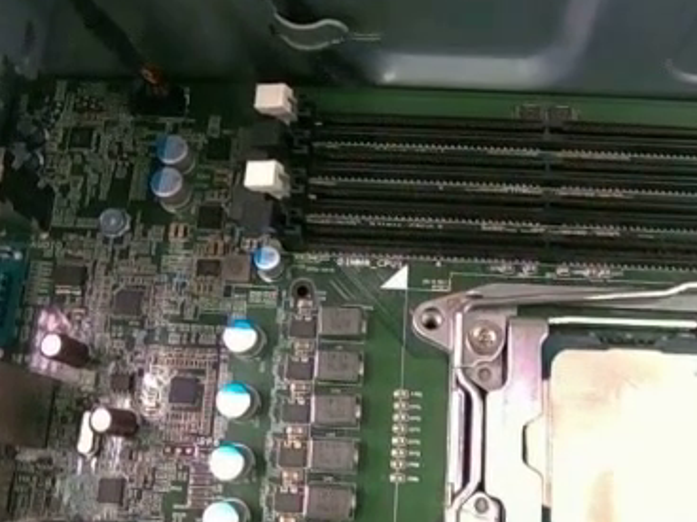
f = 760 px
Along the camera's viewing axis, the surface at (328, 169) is 7.5 inches out.
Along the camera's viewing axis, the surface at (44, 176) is 7.9 inches out.
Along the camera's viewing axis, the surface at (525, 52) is 7.4 inches out.
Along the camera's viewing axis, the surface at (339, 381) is 6.9 inches out.
